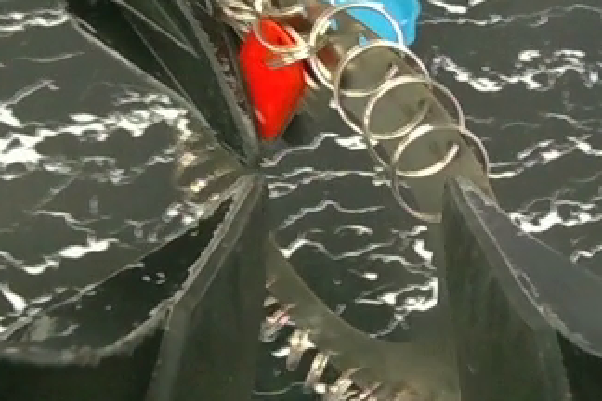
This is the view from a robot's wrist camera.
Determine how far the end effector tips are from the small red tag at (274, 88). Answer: Approximately 6 cm.
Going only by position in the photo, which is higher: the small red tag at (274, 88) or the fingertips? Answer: The small red tag at (274, 88).
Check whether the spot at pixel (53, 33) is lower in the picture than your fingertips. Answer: No.
